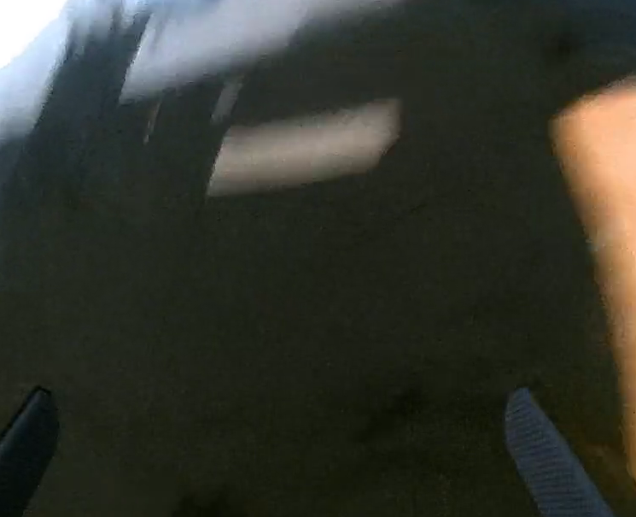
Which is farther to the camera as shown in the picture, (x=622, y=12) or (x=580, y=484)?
(x=622, y=12)

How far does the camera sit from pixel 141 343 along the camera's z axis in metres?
0.218

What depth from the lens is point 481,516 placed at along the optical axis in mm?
139

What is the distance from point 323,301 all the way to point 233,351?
0.040 metres

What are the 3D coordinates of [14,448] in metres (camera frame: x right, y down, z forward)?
(-0.056, 0.036, 0.081)

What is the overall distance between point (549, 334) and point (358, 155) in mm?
110

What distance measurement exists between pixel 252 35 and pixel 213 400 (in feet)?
0.697

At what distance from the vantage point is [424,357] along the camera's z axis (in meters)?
0.171

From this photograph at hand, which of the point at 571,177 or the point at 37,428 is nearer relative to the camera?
the point at 37,428

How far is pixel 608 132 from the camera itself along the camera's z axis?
182 mm

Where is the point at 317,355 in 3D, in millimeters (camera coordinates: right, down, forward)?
(0, 34, 185)

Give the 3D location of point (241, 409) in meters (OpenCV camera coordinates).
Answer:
(-0.028, 0.056, 0.186)

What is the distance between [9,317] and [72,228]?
0.064 m

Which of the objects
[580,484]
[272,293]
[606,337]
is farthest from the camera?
[272,293]

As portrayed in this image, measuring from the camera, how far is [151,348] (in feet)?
0.703

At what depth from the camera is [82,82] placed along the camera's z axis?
0.350 meters

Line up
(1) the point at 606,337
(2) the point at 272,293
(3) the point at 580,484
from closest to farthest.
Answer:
(3) the point at 580,484, (1) the point at 606,337, (2) the point at 272,293

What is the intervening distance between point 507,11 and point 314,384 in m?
0.197

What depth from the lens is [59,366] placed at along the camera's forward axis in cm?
22.8

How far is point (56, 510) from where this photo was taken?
0.188m

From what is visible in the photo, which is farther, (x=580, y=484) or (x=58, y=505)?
(x=58, y=505)

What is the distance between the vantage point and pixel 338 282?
19.6 centimetres

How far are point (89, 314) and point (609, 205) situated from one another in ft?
0.766
